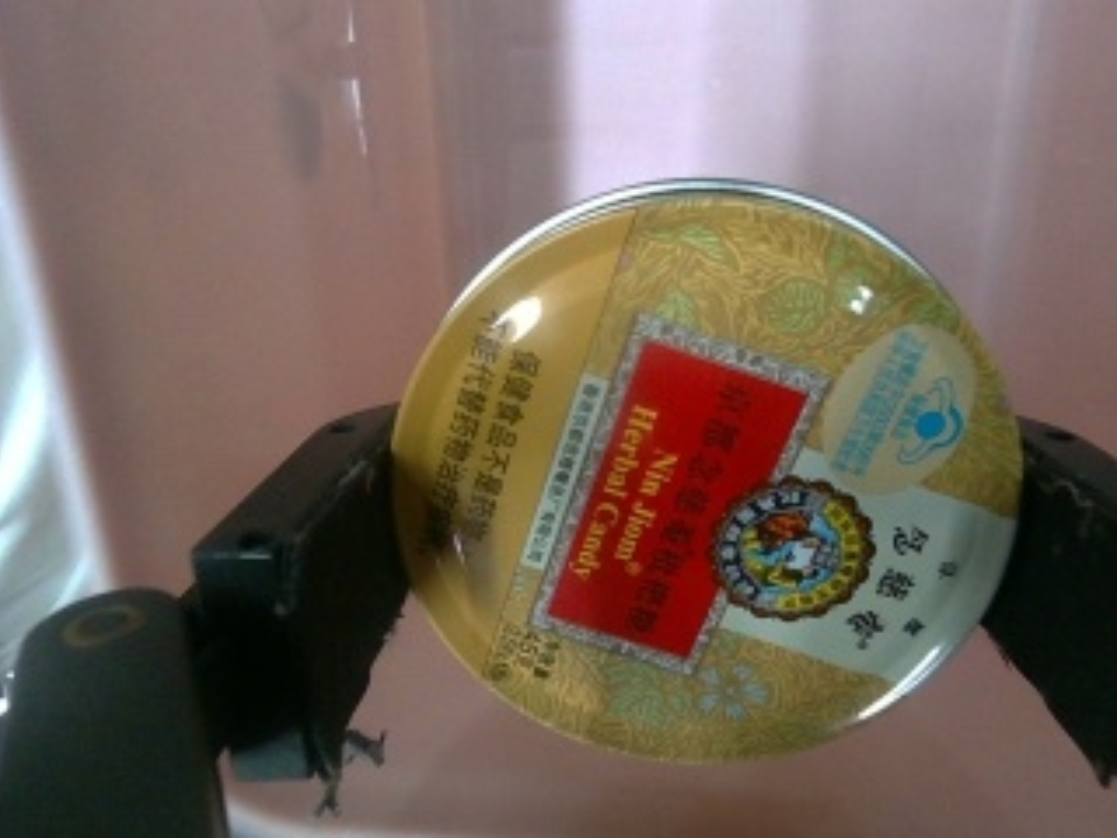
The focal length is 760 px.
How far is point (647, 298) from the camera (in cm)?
7.5
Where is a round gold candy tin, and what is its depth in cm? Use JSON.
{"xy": [710, 455], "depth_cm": 7.9}
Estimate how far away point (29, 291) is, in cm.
20.5
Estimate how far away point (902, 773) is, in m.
0.246
